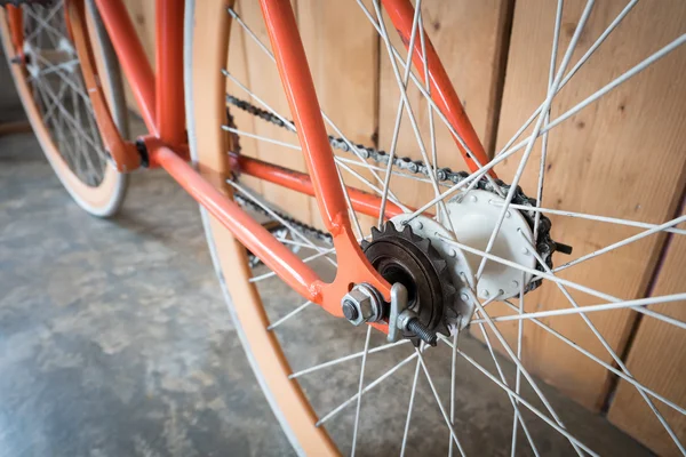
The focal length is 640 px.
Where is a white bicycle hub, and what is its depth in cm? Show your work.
Location: (446, 265)
Edges: (348, 315), (526, 222)
Apparent span = √((526 − 348)² + (315 − 222)²) = 201 px
True span ≈ 9.7 cm
Depth = focal length × true span / apparent span = 640 × 9.7 / 201 = 30.9 cm
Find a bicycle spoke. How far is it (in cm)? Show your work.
Location: (285, 120)
Edges: (228, 8), (395, 198)
Apparent span = √((395 − 228)² + (198 − 8)²) = 253 px
True span ≈ 15.1 cm
Depth = focal length × true span / apparent span = 640 × 15.1 / 253 = 38.2 cm
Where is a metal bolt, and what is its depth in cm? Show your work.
Location: (416, 327)
Edges: (399, 314), (436, 342)
Apparent span = √((436 − 399)² + (342 − 314)²) = 46 px
True span ≈ 2.1 cm
Depth = focal length × true span / apparent span = 640 × 2.1 / 46 = 29.2 cm
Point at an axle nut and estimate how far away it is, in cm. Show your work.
Location: (363, 305)
Edges: (341, 305), (382, 305)
Apparent span = 382 − 341 = 41 px
True span ≈ 2.0 cm
Depth = focal length × true span / apparent span = 640 × 2.0 / 41 = 31.2 cm
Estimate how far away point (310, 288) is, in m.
0.343
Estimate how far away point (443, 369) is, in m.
0.529
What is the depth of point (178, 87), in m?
0.442
